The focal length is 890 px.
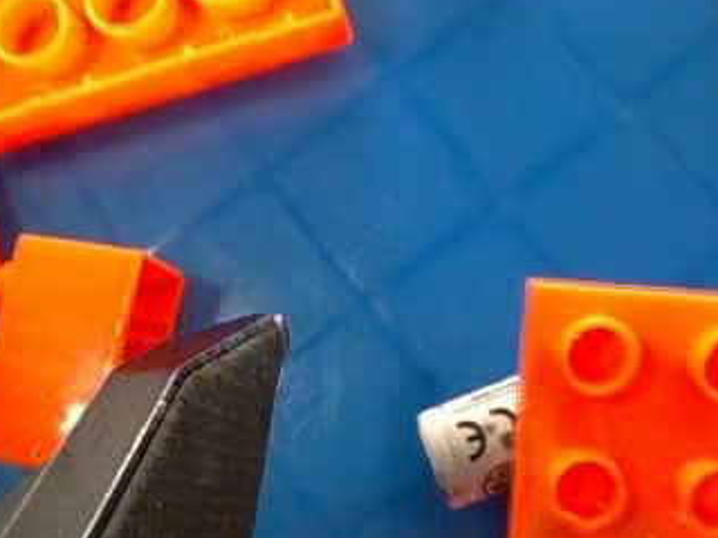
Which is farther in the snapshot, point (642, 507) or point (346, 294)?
point (346, 294)

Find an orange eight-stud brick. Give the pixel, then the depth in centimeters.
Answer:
(642, 527), 9.7 centimeters

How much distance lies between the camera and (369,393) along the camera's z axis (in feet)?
0.429

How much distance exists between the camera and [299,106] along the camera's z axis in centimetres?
14.2

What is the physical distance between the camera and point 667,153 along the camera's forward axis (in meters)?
0.132

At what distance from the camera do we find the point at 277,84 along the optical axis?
143 mm

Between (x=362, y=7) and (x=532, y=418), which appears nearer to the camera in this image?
(x=532, y=418)

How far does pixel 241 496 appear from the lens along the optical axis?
8.6 cm

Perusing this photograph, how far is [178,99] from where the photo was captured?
14.4cm

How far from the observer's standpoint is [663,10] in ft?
0.452

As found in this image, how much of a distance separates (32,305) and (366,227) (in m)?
0.048

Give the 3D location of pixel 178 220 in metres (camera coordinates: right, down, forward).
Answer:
(-0.027, -0.007, 0.140)

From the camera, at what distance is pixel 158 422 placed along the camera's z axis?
0.074 metres

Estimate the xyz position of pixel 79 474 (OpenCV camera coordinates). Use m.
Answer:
(-0.021, 0.016, 0.069)

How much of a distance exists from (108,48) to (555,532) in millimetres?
97
